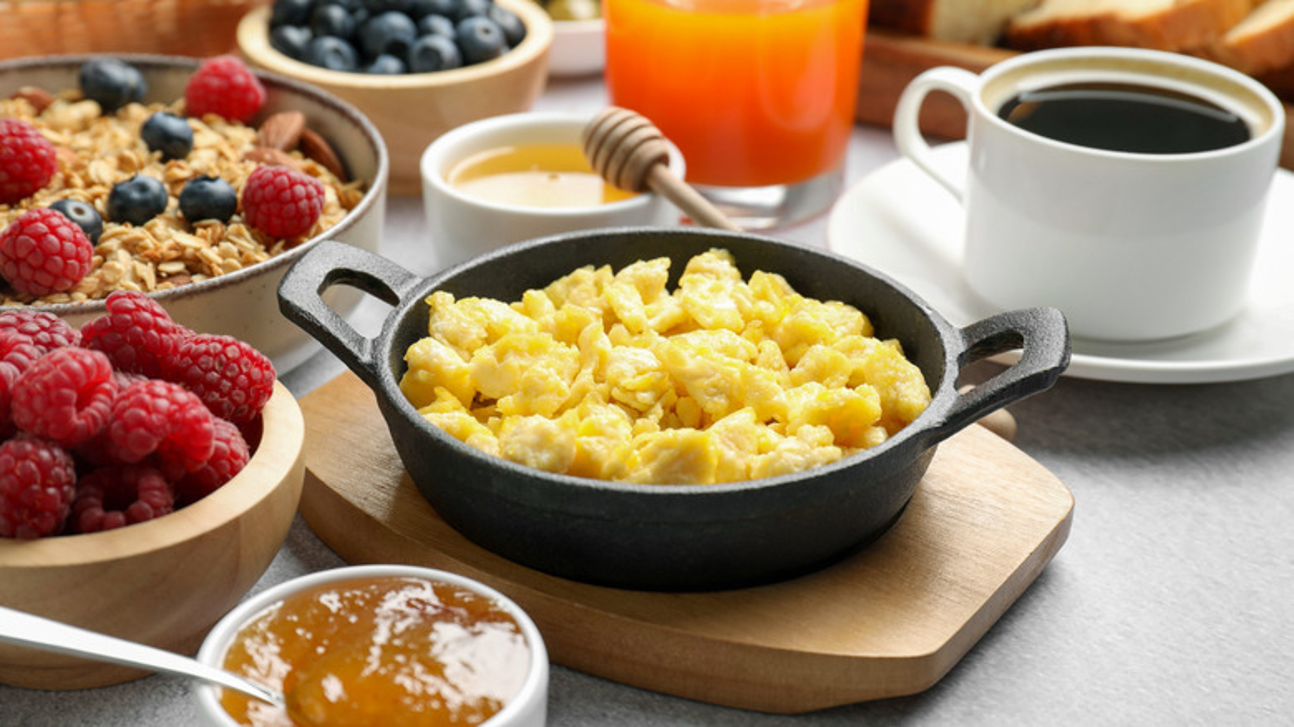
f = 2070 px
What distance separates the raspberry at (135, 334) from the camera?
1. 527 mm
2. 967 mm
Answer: 1. 527 mm
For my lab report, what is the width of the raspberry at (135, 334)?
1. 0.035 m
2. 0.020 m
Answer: 2. 0.020 m
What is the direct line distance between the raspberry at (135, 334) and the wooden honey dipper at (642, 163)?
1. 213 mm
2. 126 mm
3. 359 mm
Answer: 1. 213 mm
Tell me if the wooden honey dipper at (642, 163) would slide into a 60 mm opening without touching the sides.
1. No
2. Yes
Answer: 2. Yes
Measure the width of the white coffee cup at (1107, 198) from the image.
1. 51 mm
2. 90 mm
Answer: 2. 90 mm
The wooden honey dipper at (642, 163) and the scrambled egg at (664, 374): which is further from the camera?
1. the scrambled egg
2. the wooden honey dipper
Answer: 2. the wooden honey dipper
